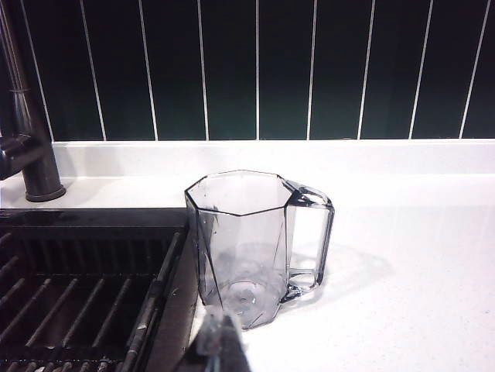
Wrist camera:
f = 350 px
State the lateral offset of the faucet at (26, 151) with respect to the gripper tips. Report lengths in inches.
left: 10.6
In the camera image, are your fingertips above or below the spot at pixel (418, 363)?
above
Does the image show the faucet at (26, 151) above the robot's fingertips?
yes
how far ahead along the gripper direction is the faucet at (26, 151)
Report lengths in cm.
31.6
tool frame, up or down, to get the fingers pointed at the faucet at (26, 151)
down
